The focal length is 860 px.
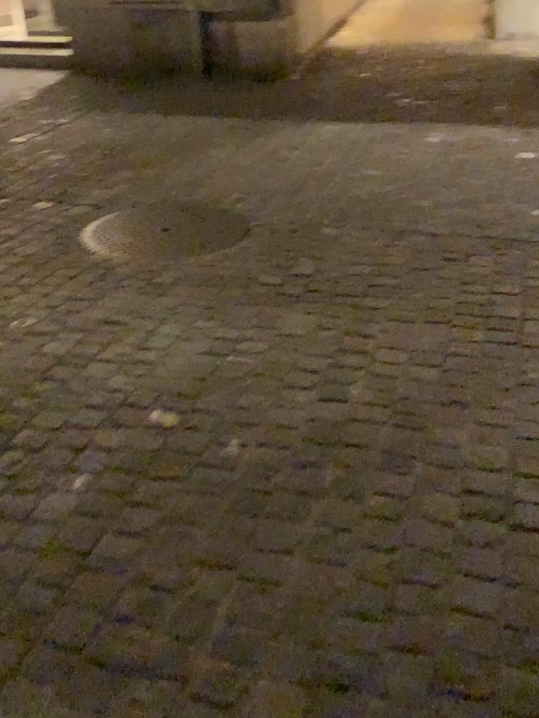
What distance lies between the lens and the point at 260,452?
2164 mm

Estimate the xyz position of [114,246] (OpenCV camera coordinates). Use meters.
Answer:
(-0.65, -0.47, 3.55)

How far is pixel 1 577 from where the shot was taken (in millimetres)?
1810

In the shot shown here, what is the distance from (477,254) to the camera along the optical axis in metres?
3.35

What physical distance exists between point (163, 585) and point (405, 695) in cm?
53

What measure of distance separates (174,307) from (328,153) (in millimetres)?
2123

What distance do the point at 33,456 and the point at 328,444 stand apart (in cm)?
74

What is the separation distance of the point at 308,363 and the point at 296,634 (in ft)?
3.41

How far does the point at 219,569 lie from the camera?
1810 mm

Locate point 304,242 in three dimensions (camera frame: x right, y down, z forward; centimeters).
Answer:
(14, -48, 353)

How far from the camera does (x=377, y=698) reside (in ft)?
5.03

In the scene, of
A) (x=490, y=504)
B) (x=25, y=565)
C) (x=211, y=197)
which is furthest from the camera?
(x=211, y=197)

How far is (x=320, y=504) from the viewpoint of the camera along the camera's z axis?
199 centimetres

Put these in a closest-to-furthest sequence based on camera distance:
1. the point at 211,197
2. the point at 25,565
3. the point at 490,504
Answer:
the point at 25,565 → the point at 490,504 → the point at 211,197

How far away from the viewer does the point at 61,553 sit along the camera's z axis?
1864 mm

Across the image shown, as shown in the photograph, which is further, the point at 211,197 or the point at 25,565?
the point at 211,197

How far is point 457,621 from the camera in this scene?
5.50 feet

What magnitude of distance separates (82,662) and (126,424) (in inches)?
30.7

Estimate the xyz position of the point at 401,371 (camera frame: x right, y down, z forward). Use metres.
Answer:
(0.39, 0.04, 2.51)

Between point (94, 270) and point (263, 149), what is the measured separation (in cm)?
189

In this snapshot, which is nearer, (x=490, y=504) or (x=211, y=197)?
(x=490, y=504)

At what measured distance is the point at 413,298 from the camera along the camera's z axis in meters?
2.98
